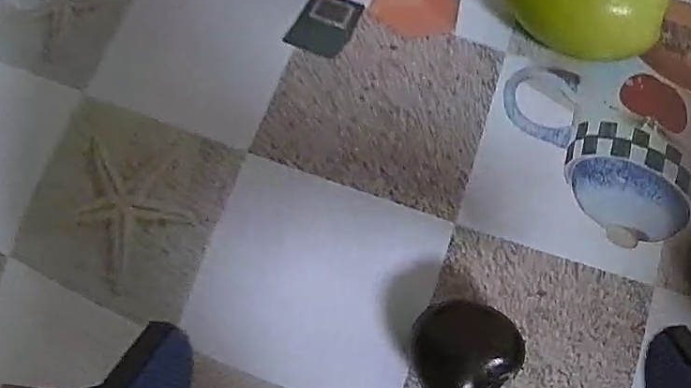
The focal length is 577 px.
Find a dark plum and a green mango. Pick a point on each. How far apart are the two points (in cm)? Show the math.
Dark plum: at (465, 354), depth ~ 13.7 cm
Green mango: at (584, 2), depth ~ 16.6 cm
Gap across the image ~ 10.4 cm
Depth gap = 16.6 - 13.7 = 2.9 cm
Total distance = sqrt(gap across the image**2 + depth gap**2) = sqrt(10.4**2 + 2.9**2) = 10.8 cm
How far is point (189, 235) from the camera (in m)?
0.164
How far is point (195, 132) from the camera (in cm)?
17.6
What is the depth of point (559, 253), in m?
0.171
